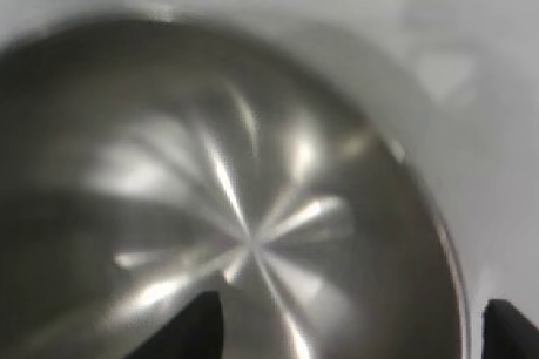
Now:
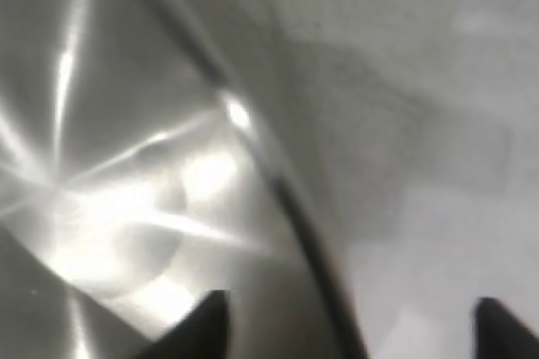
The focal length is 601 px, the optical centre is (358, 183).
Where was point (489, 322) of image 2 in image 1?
on the gripper
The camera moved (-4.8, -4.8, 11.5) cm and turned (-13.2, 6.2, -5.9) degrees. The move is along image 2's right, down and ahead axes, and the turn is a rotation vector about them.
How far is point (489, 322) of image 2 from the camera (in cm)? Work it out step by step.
Same point in image 1: it moves with the camera, so can't triangulate
Depth by eye ≈ 11.0 cm
